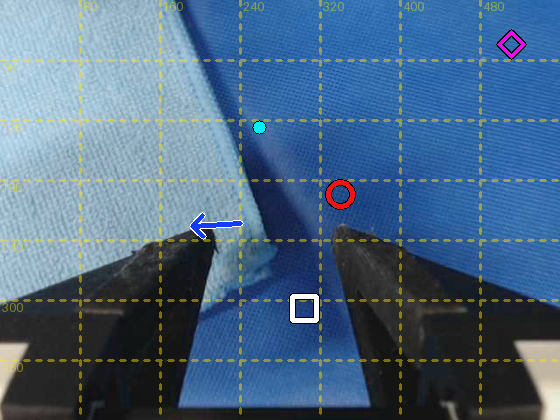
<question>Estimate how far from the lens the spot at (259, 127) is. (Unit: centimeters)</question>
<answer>19.2 cm</answer>
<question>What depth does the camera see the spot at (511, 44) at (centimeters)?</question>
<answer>19.8 cm</answer>
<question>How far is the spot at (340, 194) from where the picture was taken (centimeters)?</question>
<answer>18.9 cm</answer>
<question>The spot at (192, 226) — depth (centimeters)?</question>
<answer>18.1 cm</answer>
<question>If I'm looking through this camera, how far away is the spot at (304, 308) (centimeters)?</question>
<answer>18.2 cm</answer>
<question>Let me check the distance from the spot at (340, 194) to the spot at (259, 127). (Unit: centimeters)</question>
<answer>3.6 cm</answer>
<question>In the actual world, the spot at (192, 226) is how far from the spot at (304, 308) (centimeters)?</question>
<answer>4.4 cm</answer>
